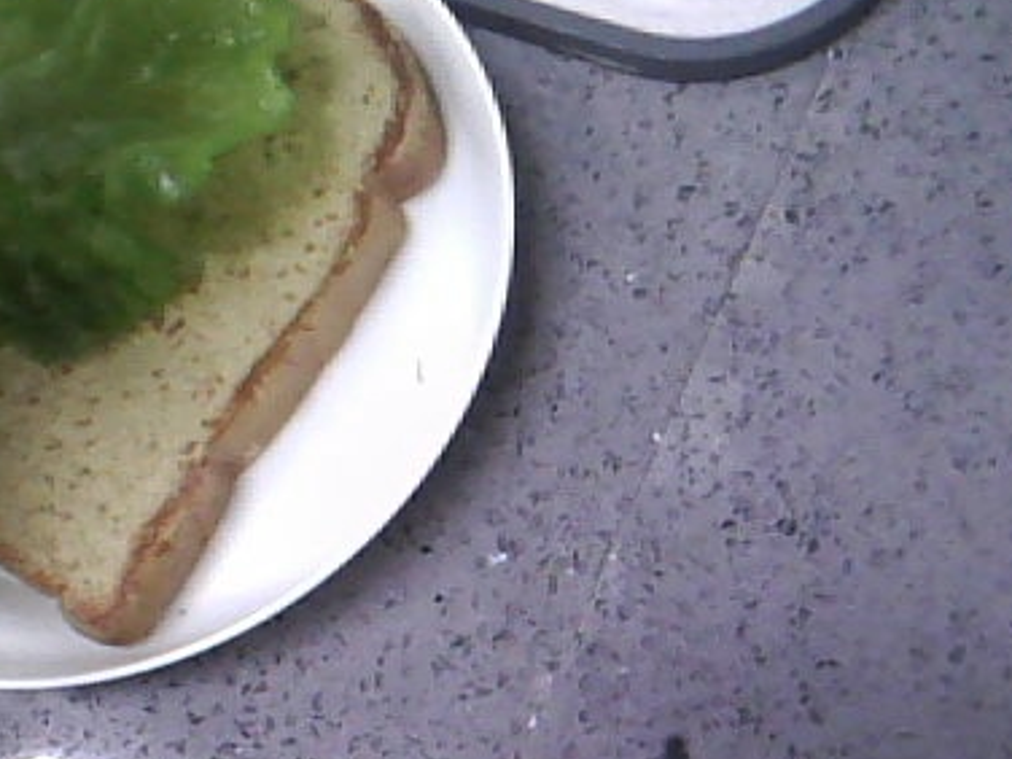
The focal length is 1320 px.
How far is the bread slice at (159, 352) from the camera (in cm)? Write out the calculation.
Real span ≈ 13.4 cm
Edges: (16, 572), (381, 16)
Span in pixels = sqrt((381 - 16)^2 + (572 - 16)^2) = 665 px
Depth = focal length * real span / span in pixels = 1320 * 13.4 / 665 = 26.6 cm
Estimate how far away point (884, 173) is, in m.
0.271
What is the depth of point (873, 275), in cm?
26.5
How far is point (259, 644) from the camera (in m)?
0.264
